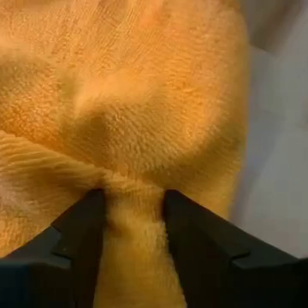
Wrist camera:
(1) I'm wondering how far the point at (x=243, y=174) is from the orange towel at (x=131, y=224). Round it. Use a full sentence.
Solution: As the crow flies, the orange towel at (x=131, y=224) to the point at (x=243, y=174) is 2 inches.
(2) Tell me the distance between the point at (x=178, y=23) and the point at (x=112, y=51). Round it. Use a full sentence.
Solution: In the real scene, the point at (x=178, y=23) and the point at (x=112, y=51) are separated by 1 inch, point to point.
(3) Quick one: depth of the point at (x=99, y=253)? Round it. Tell me briefly.
Solution: The depth of the point at (x=99, y=253) is 4 inches.
(4) what is distance between the point at (x=194, y=190) and the point at (x=73, y=27)
Round it. Use a full sentence.
Solution: From the point at (x=194, y=190) to the point at (x=73, y=27) it is 3 inches.
(5) Quick one: depth of the orange towel at (x=131, y=224)? Round it. Use a full sentence.
Solution: The range from the camera to the orange towel at (x=131, y=224) is 4 inches.
(6) Checking: how far is the point at (x=243, y=174) from my camera right now? Round it. Tell me briefly.
Solution: The scene depth at the point at (x=243, y=174) is 4 inches.
